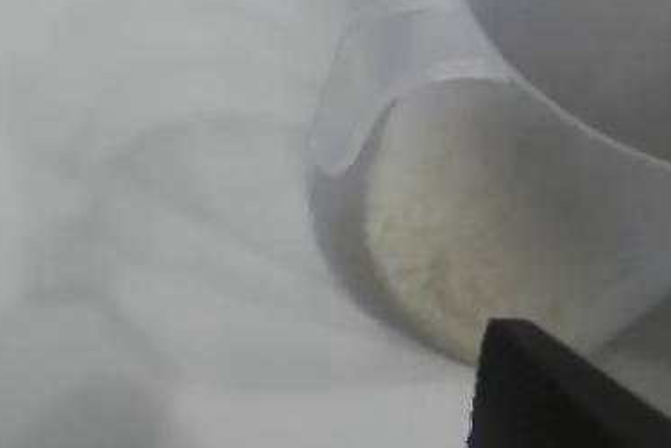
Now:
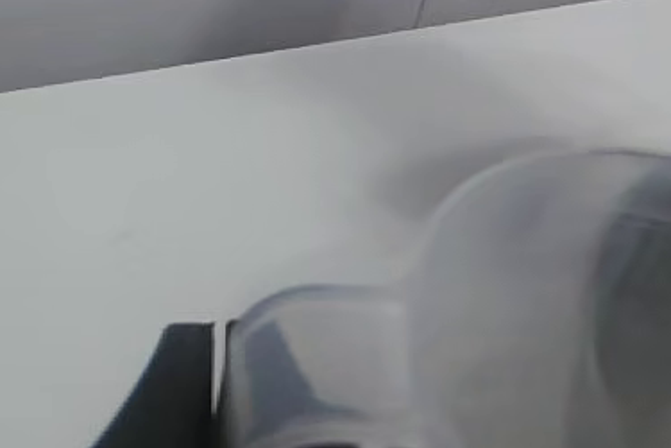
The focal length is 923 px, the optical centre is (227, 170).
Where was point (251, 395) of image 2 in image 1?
on the gripper
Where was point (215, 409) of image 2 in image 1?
on the gripper
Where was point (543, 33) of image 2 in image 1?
out of view
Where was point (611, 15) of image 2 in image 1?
out of view
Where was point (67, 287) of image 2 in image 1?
out of view
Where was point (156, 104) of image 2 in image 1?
out of view
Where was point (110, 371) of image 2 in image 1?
out of view
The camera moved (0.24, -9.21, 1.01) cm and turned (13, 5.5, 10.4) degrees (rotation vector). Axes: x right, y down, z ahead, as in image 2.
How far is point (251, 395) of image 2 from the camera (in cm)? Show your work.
In image 1: it moves with the camera, so can't triangulate
Estimated depth ~ 9.8 cm
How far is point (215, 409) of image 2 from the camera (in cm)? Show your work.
In image 1: it moves with the camera, so can't triangulate
Estimated depth ~ 10.3 cm
